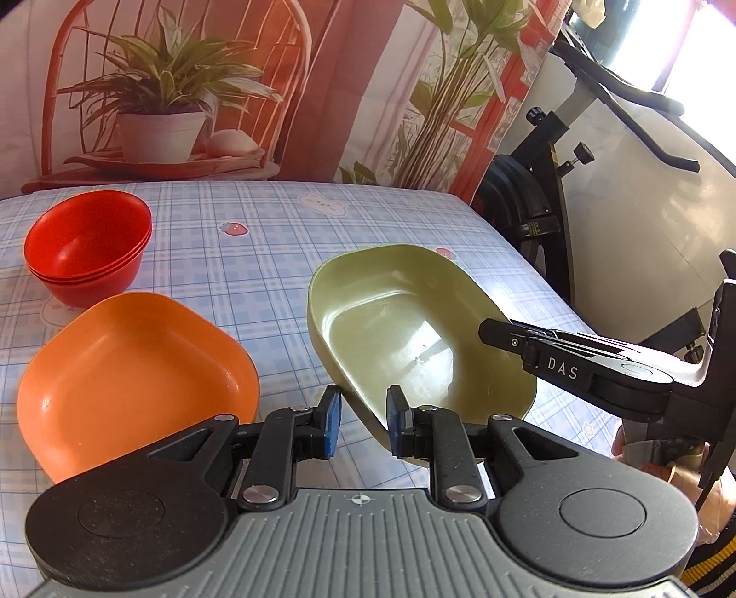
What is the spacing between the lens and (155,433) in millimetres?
180

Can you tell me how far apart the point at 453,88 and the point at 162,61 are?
20.27 inches

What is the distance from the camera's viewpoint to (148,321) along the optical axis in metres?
0.213

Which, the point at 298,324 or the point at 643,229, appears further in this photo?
the point at 643,229

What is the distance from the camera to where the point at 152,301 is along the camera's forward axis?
21.2cm

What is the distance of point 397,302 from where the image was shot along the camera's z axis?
0.231 metres

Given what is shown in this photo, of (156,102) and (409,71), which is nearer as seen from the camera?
(156,102)

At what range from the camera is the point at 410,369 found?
0.204 metres

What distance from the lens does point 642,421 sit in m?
0.110

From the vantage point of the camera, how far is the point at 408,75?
0.504 meters

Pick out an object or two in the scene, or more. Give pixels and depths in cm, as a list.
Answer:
- bench (276, 258): 33.8 cm
- deep rounded-square plate (414, 330): 22.3 cm

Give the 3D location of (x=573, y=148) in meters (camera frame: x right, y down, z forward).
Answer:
(0.548, -0.416, 0.694)

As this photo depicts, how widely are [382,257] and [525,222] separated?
0.707 metres

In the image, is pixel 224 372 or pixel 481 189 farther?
pixel 481 189

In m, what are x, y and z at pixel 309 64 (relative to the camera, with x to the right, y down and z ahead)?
(-0.079, -0.378, 0.427)

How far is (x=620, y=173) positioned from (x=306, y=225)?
98.6 cm

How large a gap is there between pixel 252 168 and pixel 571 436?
60.6 centimetres

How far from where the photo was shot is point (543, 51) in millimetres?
526
